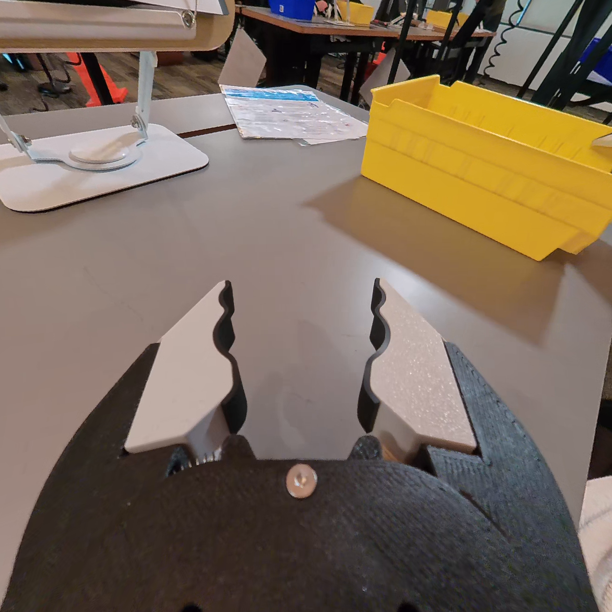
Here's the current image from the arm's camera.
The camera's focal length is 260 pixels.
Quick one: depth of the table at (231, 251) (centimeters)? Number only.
25.9
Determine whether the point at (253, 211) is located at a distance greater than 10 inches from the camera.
Yes.
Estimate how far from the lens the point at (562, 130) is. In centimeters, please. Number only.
36.1
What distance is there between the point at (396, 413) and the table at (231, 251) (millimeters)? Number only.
232
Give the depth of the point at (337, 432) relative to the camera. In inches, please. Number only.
6.6
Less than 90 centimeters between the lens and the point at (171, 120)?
Yes.
